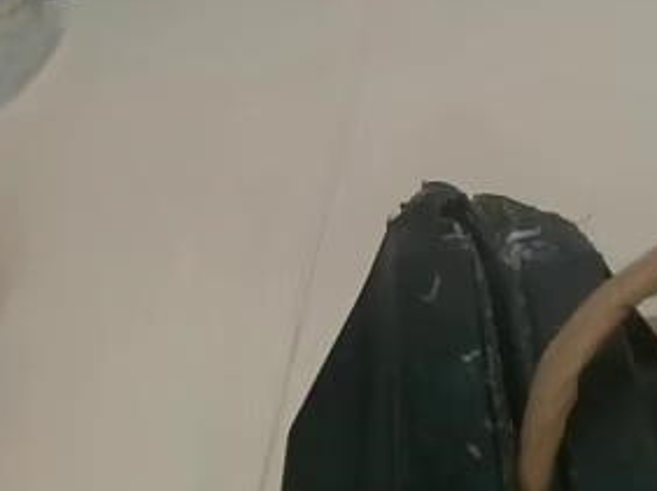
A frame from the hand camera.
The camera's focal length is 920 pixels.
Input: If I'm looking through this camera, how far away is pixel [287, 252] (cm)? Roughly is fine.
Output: Its depth is about 43 centimeters.
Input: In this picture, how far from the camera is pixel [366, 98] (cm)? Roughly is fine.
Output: 49 centimeters or so.
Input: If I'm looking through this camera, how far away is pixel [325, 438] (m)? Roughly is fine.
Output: Approximately 0.07 meters.
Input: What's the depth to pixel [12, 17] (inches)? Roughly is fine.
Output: Close to 25 inches.
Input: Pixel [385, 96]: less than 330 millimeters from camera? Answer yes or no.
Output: no
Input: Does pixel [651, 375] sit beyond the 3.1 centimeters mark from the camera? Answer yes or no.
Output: yes
